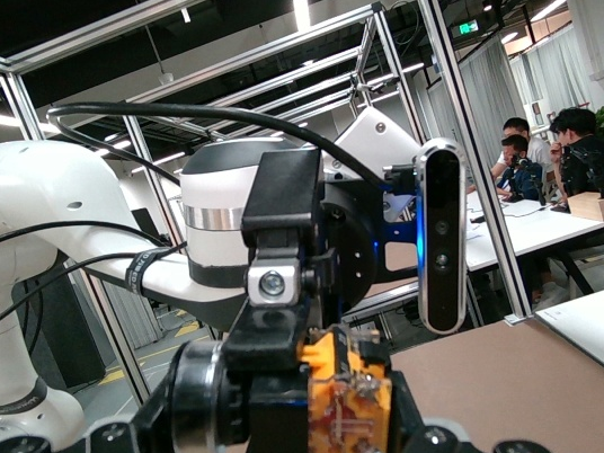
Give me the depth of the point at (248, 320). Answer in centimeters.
Approximately 13.8 cm
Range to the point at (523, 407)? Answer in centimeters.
Approximately 86.9 cm
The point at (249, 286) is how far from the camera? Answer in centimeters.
Approximately 14.3 cm
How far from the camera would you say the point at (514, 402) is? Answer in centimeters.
Approximately 89.6 cm
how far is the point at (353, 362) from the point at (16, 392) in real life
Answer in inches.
Approximately 27.2 in
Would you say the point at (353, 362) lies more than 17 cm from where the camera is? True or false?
False
